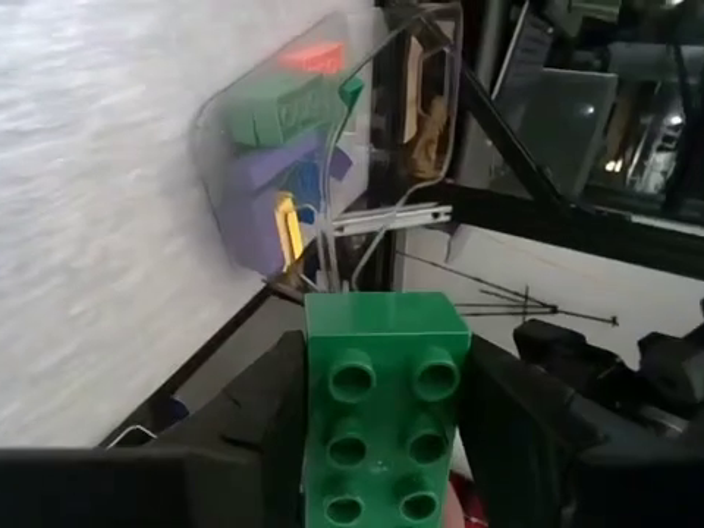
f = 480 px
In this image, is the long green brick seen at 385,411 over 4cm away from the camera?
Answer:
Yep
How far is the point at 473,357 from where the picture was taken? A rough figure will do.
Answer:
Roughly 9cm
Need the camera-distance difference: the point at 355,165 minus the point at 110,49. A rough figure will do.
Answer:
Roughly 32cm
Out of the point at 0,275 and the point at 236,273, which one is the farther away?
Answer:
The point at 236,273
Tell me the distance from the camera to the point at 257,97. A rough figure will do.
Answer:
Roughly 31cm
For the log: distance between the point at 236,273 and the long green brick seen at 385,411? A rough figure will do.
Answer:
Roughly 32cm
